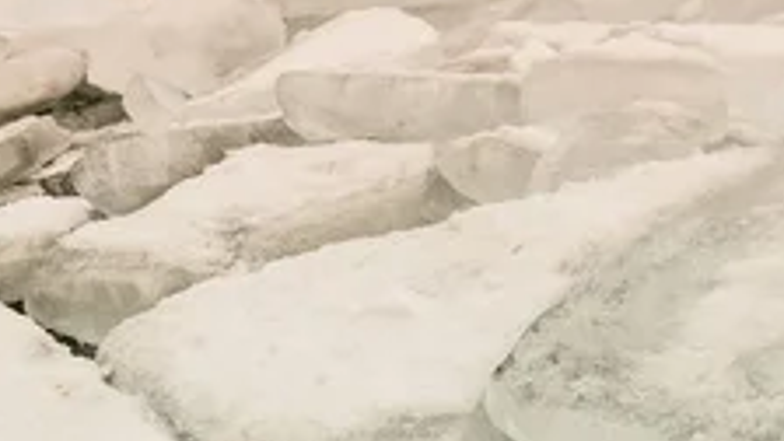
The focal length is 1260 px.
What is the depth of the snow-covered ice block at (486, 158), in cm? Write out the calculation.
Edge pixels: (435, 167), (555, 143)
Physical size ≈ 27.3 cm
Apparent size = √((555 - 435)² + (167 - 143)²) = 122 px
Depth = focal length × physical size / apparent size = 1260 × 27.3 / 122 = 282.0 cm
